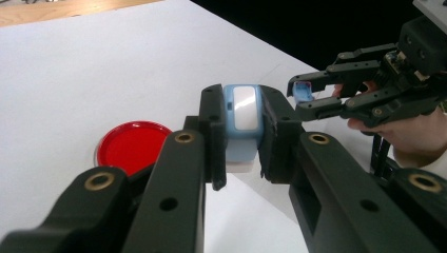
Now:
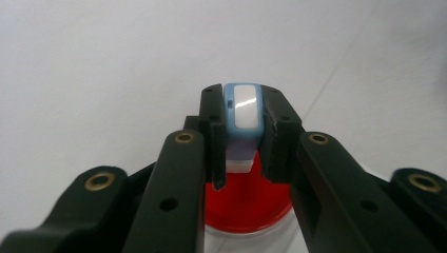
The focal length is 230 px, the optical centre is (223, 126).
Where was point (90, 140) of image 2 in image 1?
[41, 130]
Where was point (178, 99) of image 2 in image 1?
[114, 115]
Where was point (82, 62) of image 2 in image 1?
[48, 83]
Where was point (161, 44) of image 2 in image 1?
[110, 82]
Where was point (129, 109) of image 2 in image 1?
[76, 116]
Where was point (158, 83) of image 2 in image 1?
[102, 104]
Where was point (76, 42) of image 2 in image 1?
[46, 70]
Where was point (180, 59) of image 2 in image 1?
[121, 93]
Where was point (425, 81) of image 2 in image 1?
hidden
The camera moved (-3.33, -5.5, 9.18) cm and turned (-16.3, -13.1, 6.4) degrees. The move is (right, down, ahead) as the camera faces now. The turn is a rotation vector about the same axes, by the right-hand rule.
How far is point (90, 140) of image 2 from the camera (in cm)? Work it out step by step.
Match in image 1: (41, 130)
Lens distortion: small
Without the rotation = (41, 130) rotated by (16.3, 13.1, -6.4) degrees = (110, 83)
Parallax in y = 83 − 140 = -57 px
Pixels from centre = 83 − 126 = -43 px
Depth = (focal length × move down − pixels from centre × move ahead) / parallax = (230 × (-5.5) − (-43) × 9.18) / (-57) = (-1265 − (-394.74)) / (-57) = -870.26 / (-57) = 15.3 cm
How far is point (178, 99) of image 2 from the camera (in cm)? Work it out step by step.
Match in image 1: (114, 115)
Lens distortion: small
Without the rotation = (114, 115) rotated by (16.3, 13.1, -6.4) degrees = (166, 59)
Parallax in y = 59 − 99 = -40 px
Pixels from centre = 59 − 126 = -67 px
Depth = (focal length × move down − pixels from centre × move ahead) / parallax = (230 × (-5.5) − (-67) × 9.18) / (-40) = (-1265 − (-615.06)) / (-40) = -649.94 / (-40) = 16.2 cm
